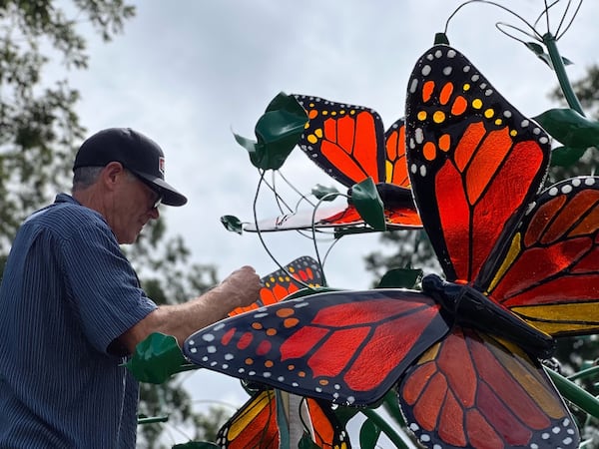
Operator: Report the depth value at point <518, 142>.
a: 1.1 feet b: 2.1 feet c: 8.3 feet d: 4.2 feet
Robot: c: 8.3 feet
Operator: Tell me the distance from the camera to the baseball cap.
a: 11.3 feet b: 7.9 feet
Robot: a: 11.3 feet
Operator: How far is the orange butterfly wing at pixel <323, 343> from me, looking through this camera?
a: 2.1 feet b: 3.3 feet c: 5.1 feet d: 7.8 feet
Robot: d: 7.8 feet
